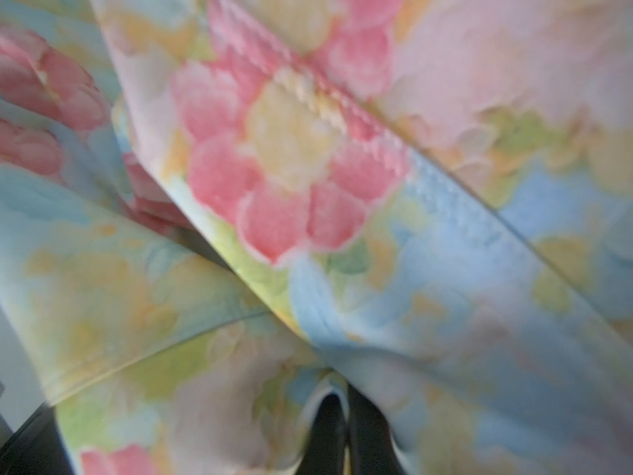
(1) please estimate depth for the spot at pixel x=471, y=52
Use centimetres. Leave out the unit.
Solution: 4.2
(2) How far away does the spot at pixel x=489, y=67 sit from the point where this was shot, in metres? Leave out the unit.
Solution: 0.042
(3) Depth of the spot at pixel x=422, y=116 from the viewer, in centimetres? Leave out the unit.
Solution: 4.7
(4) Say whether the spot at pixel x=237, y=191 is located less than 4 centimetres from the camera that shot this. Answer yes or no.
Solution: no
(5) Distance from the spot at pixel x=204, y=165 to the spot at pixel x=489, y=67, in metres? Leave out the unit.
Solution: 0.057
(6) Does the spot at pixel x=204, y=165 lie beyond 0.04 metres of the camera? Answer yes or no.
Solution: yes
